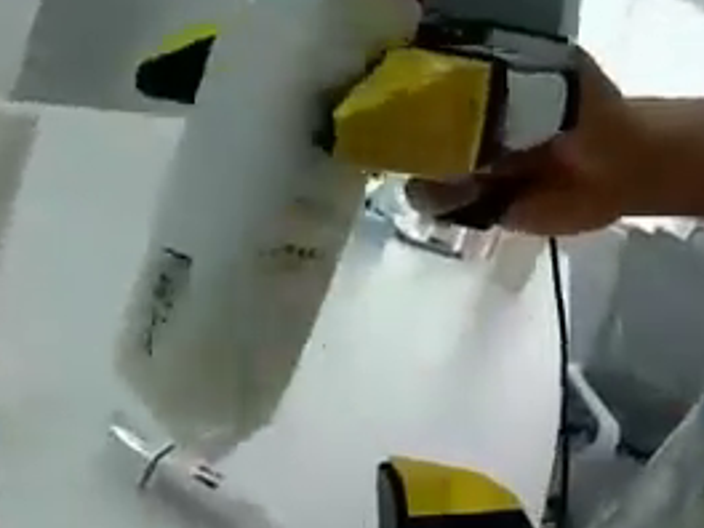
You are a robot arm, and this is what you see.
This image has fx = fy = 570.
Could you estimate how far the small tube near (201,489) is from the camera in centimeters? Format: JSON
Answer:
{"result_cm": 28.5}
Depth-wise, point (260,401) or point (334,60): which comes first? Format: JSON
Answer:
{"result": "point (334,60)"}
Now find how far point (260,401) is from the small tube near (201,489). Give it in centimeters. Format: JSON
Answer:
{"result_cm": 19.0}
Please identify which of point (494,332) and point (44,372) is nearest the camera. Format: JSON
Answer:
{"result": "point (44,372)"}
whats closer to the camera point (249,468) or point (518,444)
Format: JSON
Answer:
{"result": "point (249,468)"}
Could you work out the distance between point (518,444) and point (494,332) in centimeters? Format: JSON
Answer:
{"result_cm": 30.6}
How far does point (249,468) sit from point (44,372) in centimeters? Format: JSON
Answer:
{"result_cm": 15.7}
